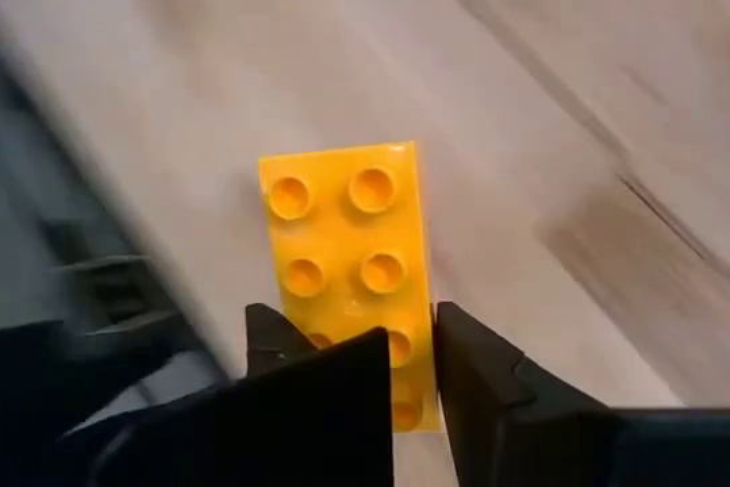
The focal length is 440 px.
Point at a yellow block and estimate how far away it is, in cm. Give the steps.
Pixel: (341, 196)
Edge pixels: (282, 300), (427, 284)
Size in the image = sqrt((427 - 282)^2 + (300 - 284)^2) = 146 px
Physical size: about 3.3 cm
Depth = focal length * physical size / size in the image = 440 * 3.3 / 146 = 9.9 cm
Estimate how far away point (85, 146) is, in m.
0.285
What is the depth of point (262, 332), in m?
0.085
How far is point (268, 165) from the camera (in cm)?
9.3
